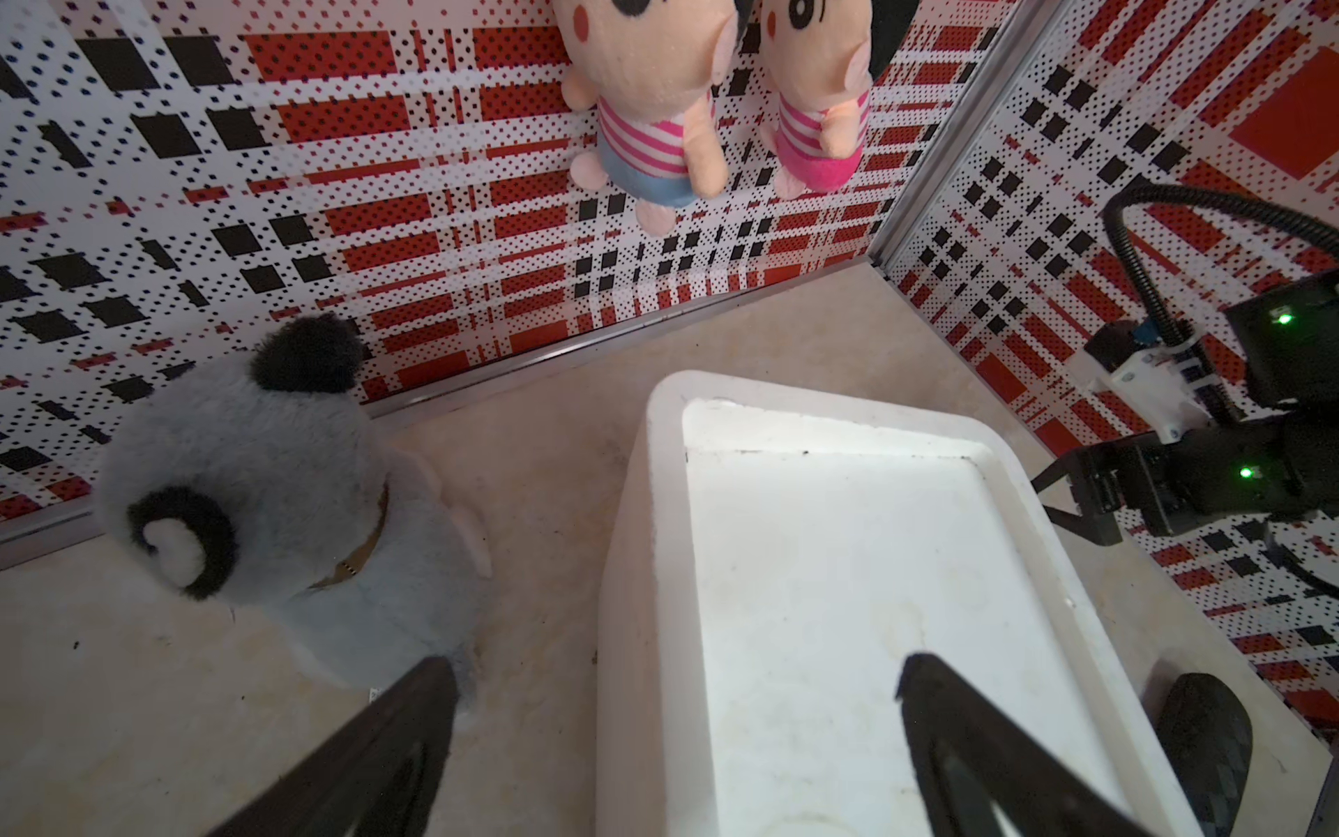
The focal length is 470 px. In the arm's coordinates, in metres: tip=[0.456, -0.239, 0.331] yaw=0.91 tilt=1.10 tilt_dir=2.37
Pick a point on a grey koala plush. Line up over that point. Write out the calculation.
Grey koala plush: pixel (258, 495)
Where the gripper would land: (593, 746)
Error right in the image ≈ -0.163 m
Error up in the image ≈ 0.078 m
Image right, in the arm's axes = (cos(yaw), sin(yaw)) = (cos(0.91), sin(0.91)) = (0.614, 0.790)
Image up, in the arm's axes = (-sin(yaw), cos(yaw)) = (-0.790, 0.614)
Move = error right * image right + error up * image up = -0.163 * (0.614, 0.790) + 0.078 * (-0.790, 0.614) = (-0.162, -0.081) m
Target = tip + move = (0.456, -0.239) + (-0.162, -0.081) = (0.294, -0.320) m
Length of the move = sqrt((-0.162)^2 + (-0.081)^2) = 0.181 m
Lined up already (within 0.02 m)? 0.181 >= 0.02, so no
